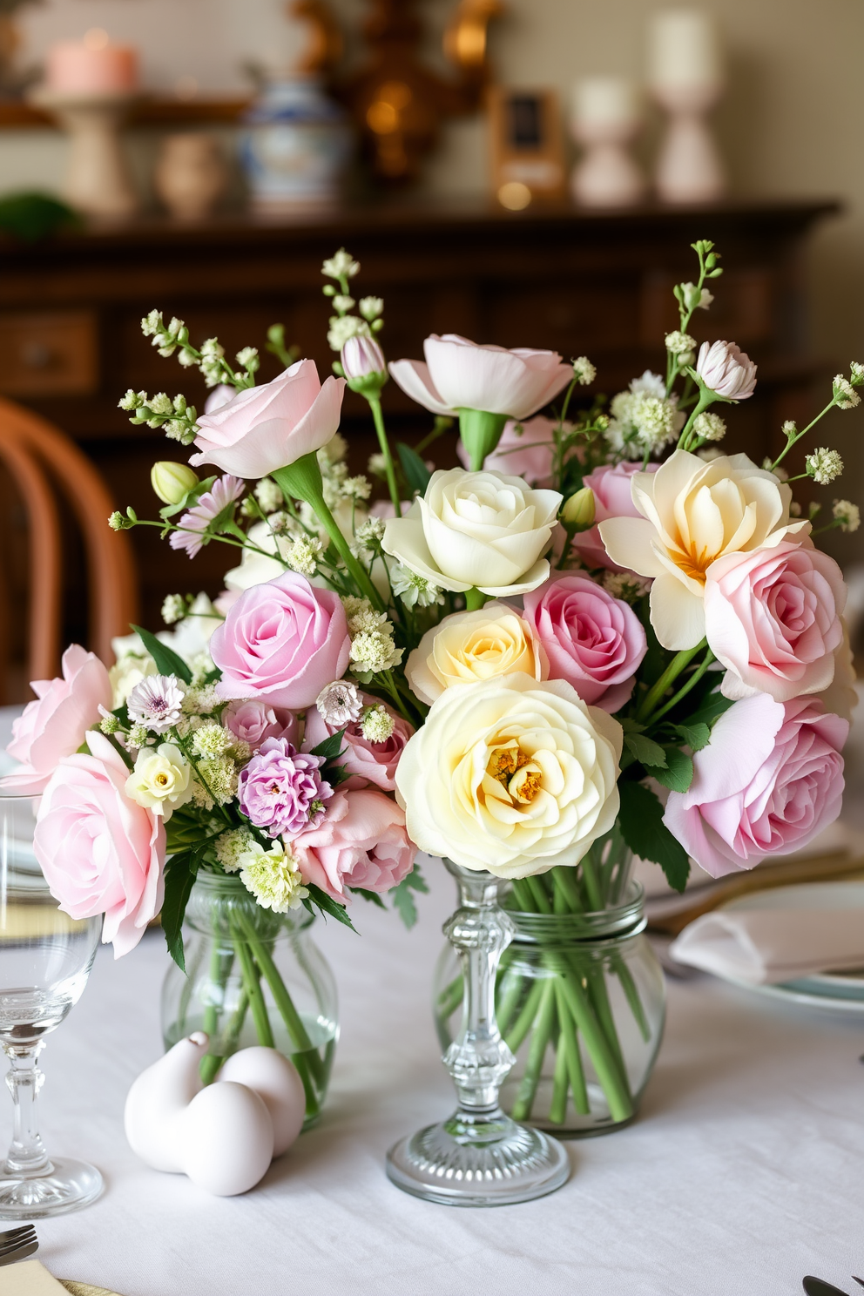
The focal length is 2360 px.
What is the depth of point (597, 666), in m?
1.007
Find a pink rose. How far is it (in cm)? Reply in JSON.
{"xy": [101, 844], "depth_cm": 98.3}
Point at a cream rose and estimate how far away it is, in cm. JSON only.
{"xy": [510, 775], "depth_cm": 97.7}
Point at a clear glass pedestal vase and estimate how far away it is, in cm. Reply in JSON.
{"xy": [478, 1077], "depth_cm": 107.9}
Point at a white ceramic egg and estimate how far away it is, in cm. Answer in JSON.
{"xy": [271, 1089], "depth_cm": 106.7}
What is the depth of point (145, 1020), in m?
1.247
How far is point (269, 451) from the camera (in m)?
1.004
